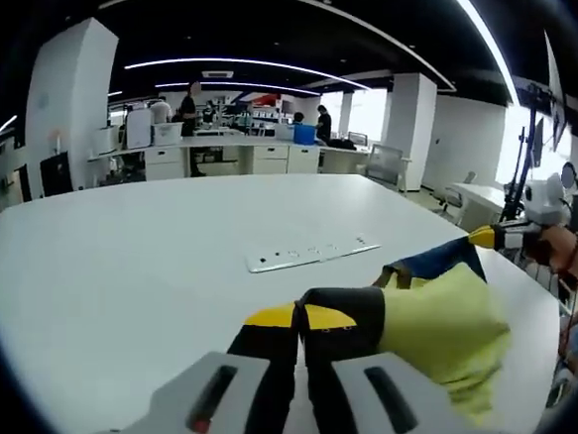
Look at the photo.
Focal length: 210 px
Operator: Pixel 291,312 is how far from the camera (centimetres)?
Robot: 10.6 cm
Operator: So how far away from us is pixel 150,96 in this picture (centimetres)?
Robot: 438.6 cm
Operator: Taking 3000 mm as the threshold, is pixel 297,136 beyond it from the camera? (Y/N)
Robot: N
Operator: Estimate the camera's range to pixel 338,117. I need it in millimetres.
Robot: 6050 mm
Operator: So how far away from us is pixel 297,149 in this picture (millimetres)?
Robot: 2283 mm
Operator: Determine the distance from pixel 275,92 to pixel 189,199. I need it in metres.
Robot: 6.752 m
